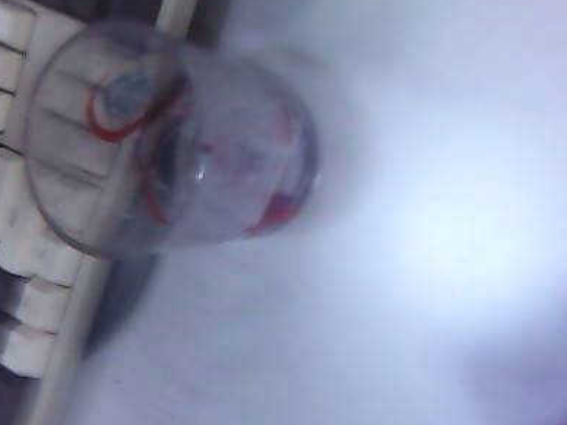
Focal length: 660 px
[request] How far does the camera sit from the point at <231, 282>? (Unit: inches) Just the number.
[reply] 12.2
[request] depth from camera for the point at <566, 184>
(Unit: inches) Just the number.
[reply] 9.4
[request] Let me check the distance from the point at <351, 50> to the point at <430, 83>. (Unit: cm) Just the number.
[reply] 3.8
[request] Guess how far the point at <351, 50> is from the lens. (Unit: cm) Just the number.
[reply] 27.8
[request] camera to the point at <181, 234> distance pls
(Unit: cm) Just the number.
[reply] 22.4
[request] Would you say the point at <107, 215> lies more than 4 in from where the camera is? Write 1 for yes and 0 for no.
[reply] 1
